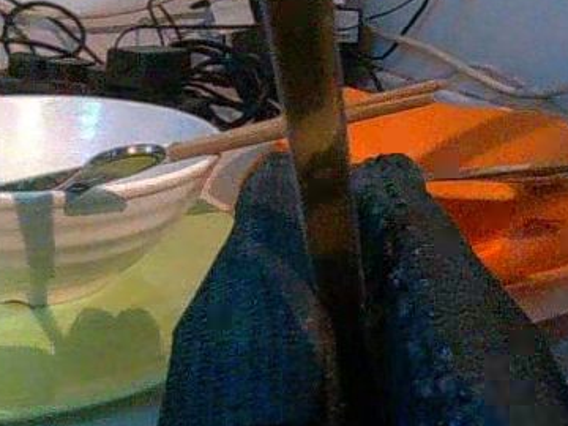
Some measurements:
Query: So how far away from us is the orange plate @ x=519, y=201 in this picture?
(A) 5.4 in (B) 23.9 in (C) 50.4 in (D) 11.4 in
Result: D
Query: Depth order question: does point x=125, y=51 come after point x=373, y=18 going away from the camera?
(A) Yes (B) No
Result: B
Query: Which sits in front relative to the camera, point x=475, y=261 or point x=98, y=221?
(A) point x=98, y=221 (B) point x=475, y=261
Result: B
